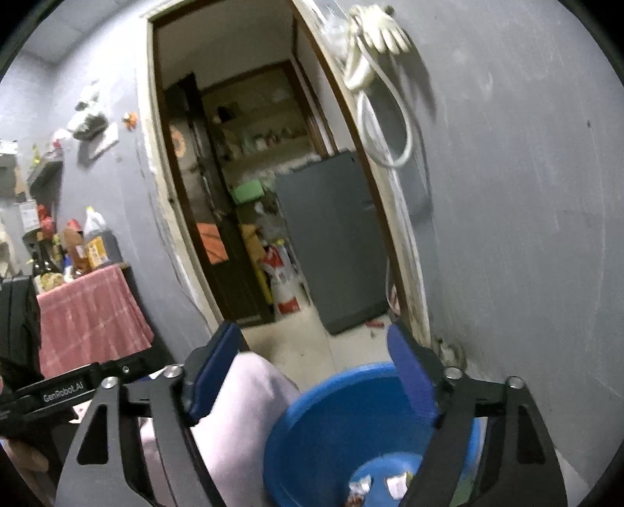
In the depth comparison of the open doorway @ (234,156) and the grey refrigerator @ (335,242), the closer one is the grey refrigerator.
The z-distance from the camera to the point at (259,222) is 172 centimeters.
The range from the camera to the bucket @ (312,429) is 31 centimeters.
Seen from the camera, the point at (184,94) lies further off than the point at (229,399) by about 106 centimeters.
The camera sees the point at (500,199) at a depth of 39 centimeters.
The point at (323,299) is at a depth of 117 centimeters.
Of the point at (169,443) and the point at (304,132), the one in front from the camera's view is the point at (169,443).
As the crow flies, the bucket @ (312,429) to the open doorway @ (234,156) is 201 centimeters.
